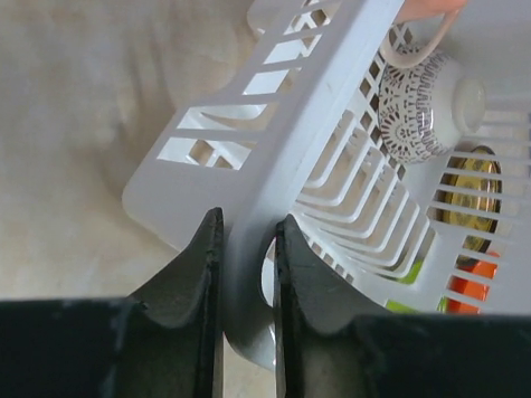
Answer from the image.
Input: What's the grasp width for the cup at (430, 106)?
(a) 16 cm (b) 10 cm (c) 4 cm (d) 6 cm
Output: b
